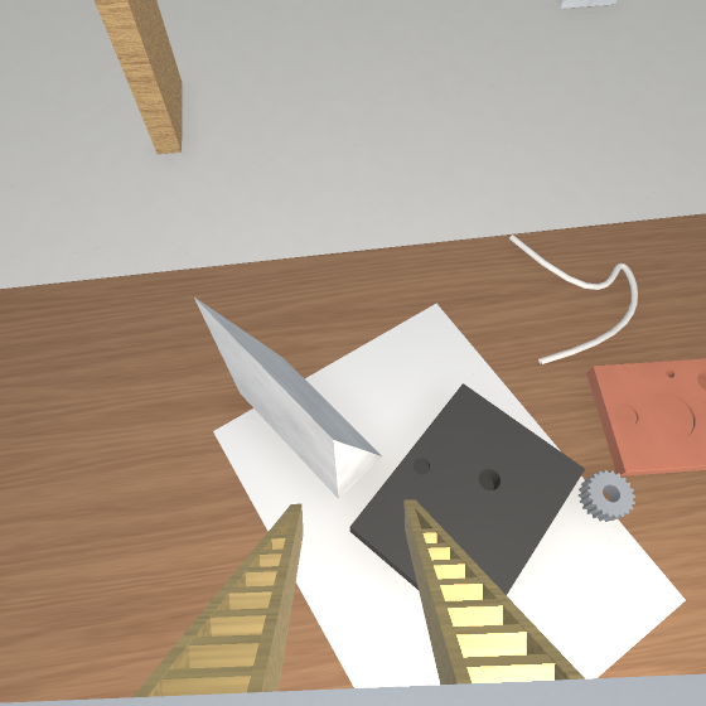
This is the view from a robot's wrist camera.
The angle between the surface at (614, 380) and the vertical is 90 degrees.
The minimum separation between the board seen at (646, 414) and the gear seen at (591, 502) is 0.3 inches.
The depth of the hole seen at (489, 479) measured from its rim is 1.0 inches.
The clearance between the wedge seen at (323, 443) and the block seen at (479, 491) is 0.8 inches.
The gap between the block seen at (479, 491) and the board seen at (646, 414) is 1.8 inches.
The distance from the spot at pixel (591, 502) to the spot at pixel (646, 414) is 4.5 inches.
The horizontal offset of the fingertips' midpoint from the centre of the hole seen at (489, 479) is 6.1 inches.
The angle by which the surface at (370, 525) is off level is 0 degrees.
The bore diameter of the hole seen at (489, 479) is 0.8 inches.
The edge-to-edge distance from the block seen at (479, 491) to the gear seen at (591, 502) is 0.4 inches.
